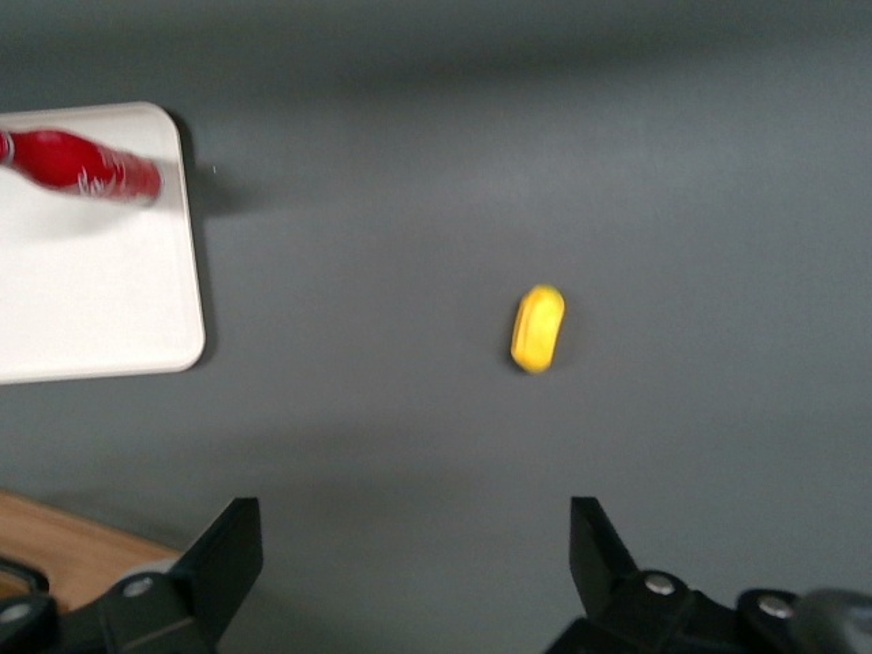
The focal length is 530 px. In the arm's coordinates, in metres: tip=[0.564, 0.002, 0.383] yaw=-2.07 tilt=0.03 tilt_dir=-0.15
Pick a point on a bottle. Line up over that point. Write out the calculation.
Bottle: at (64, 162)
Spot straight below the gripper: (439, 341)
Gap right in the image ≈ -0.287 m
Gap up in the image ≈ 0.163 m
Image right, in the arm's axes = (cos(yaw), sin(yaw)) = (cos(-2.07), sin(-2.07)) = (-0.479, -0.878)
Image up, in the arm's axes = (-sin(yaw), cos(yaw)) = (0.878, -0.479)
Move = gap right × image right + gap up × image up = -0.287 × (-0.479, -0.878) + 0.163 × (0.878, -0.479) = (0.281, 0.174) m
New position = tip + move = (0.564, 0.002) + (0.281, 0.174) = (0.845, 0.176) m
Distance to move = √(0.281² + 0.174²) = 0.331 m
Already lined up (within 0.02 m)? 0.331 ≥ 0.02, so no
